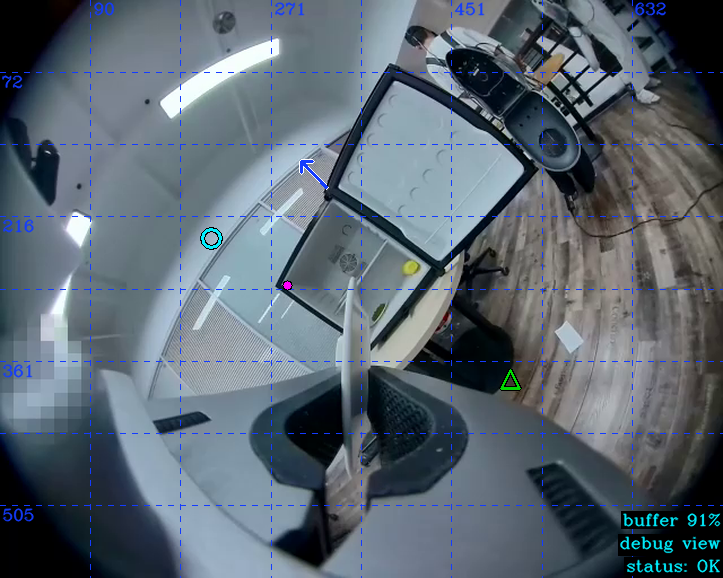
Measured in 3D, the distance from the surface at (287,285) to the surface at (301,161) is 2.05 meters.
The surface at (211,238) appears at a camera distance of 1.54 meters.
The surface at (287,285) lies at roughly 0.64 meters from the camera.
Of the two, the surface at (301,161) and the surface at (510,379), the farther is the surface at (301,161).
